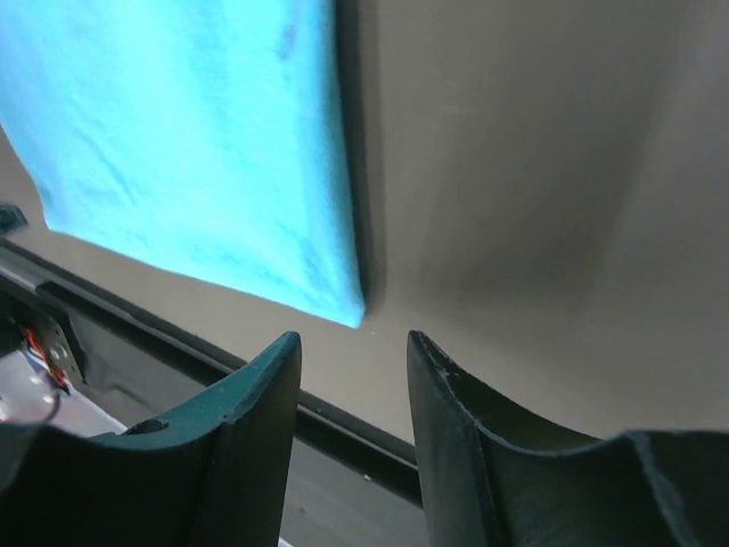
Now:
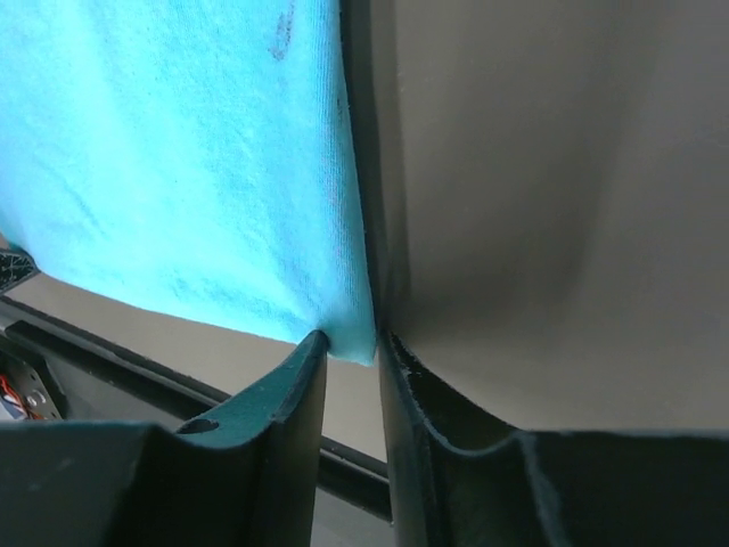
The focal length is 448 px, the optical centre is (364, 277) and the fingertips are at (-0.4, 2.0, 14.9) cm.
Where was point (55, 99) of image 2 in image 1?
[99, 81]
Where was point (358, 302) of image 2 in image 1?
[347, 267]
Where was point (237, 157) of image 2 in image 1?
[247, 139]
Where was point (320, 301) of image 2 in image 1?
[316, 265]
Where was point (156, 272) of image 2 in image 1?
[177, 238]
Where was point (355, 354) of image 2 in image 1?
[345, 317]
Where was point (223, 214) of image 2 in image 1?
[232, 188]
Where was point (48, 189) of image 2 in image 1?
[87, 159]
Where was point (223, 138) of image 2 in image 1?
[237, 123]
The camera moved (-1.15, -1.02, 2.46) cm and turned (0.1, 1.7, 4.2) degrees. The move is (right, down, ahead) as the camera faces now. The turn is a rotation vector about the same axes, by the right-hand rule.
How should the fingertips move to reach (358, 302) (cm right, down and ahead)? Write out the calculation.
In image 1: (347, 267)
Lens distortion: small
With the camera's turn undone = (347, 267) rotated by (-0.1, -1.7, -4.2) degrees = (333, 270)
Disparity in y = 270 − 302 = -32 px
Pixels from centre = 270 − 277 = -7 px
Depth = (focal length × move down − pixels from centre × move ahead) ÷ disparity = (448 × (-1.02) − (-7) × 2.46) ÷ (-32) = (-456.96 − (-17.22)) ÷ (-32) = -439.74 ÷ (-32) = 13.7 cm
Right of the camera = (x − centre x) × depth ÷ focal length = (358 − 364) × 13.7 ÷ 448 = -0.2 cm
Down from the camera = (y − centre y) × depth ÷ focal length = (302 − 277) × 13.7 ÷ 448 = 0.8 cm
From the fingertips = (right, down, depth) − fingertips = (-0.2, 0.8, 13.7) − (-0.4, 2.0, 14.9) = (0.2, -1.2, -1.2) cm
Between the fingers? maybe
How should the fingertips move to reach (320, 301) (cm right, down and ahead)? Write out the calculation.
In image 1: (316, 265)
Lens distortion: small
With the camera's turn undone = (316, 265) rotated by (-0.1, -1.7, -4.2) degrees = (302, 270)
Disparity in y = 270 − 301 = -31 px
Pixels from centre = 270 − 277 = -7 px
Depth = (focal length × move down − pixels from centre × move ahead) ÷ disparity = (448 × (-1.02) − (-7) × 2.46) ÷ (-31) = (-456.96 − (-17.22)) ÷ (-31) = -439.74 ÷ (-31) = 14.2 cm
Right of the camera = (x − centre x) × depth ÷ focal length = (320 − 364) × 14.2 ÷ 448 = -1.4 cm
Down from the camera = (y − centre y) × depth ÷ focal length = (301 − 277) × 14.2 ÷ 448 = 0.8 cm
From the fingertips = (right, down, depth) − fingertips = (-1.4, 0.8, 14.2) − (-0.4, 2.0, 14.9) = (-1.0, -1.2, -0.7) cm
Between the fingers? maybe
